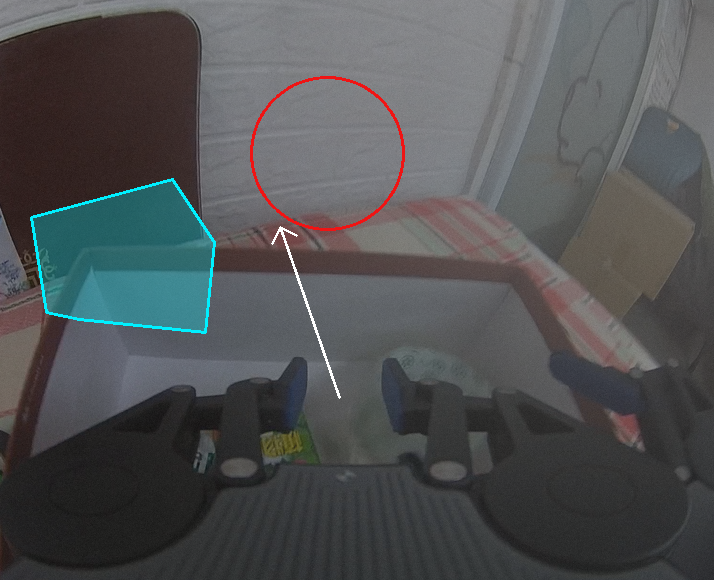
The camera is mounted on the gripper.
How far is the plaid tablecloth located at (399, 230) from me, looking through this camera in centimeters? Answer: As far as I can tell, the plaid tablecloth located at (399, 230) is 41.2 centimetres from the camera.
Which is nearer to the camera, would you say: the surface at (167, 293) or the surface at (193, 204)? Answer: From the camera's viewpoint, the closer of the surface at (167, 293) and the surface at (193, 204) is the surface at (167, 293).
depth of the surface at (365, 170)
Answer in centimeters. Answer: From the lens, the surface at (365, 170) is about 45.0 centimetres away.
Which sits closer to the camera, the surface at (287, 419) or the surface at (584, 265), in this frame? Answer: Looking at the surface at (287, 419) and the surface at (584, 265), what sits nearer the lens is the surface at (287, 419).
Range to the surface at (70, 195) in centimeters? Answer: From the lens, the surface at (70, 195) is about 22.4 centimetres away.
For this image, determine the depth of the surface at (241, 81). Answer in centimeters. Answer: The depth of the surface at (241, 81) is 28.1 centimetres.
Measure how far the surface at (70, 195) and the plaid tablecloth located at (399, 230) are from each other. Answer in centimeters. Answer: The 3D distance between the surface at (70, 195) and the plaid tablecloth located at (399, 230) comes to 35.1 centimetres.
